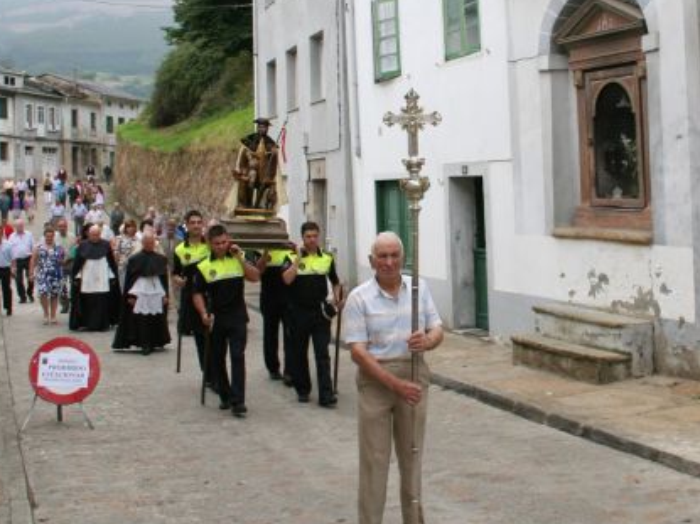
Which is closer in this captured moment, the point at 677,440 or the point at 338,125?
the point at 677,440

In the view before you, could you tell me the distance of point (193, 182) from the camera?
35720mm

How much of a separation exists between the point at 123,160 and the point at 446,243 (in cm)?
3437

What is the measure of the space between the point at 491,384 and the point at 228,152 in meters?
23.2

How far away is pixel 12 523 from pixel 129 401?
14.4ft

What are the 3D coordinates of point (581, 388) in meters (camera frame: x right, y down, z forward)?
(2.26, 1.24, 10.23)

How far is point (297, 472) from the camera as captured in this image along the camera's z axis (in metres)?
7.89

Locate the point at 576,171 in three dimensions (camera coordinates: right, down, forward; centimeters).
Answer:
(261, -105, 1198)

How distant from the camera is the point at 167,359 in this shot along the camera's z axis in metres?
14.4

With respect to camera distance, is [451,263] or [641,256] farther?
[451,263]

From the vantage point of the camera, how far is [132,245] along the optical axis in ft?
60.7

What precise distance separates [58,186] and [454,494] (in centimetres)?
4139

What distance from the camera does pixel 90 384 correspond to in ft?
32.0

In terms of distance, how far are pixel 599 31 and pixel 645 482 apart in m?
5.65

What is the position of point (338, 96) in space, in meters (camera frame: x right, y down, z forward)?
(-0.21, -3.03, 19.30)

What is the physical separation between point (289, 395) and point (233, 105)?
92.9 ft

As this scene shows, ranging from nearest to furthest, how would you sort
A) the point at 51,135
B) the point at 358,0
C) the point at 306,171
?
the point at 358,0 → the point at 306,171 → the point at 51,135

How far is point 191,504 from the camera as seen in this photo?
7.13 metres

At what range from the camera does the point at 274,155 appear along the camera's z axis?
14.4m

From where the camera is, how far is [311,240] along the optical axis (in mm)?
10630

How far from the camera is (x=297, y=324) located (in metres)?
10.7

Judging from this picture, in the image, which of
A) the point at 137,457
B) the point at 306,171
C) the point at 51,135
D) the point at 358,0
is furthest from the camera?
the point at 51,135

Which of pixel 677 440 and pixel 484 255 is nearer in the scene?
pixel 677 440
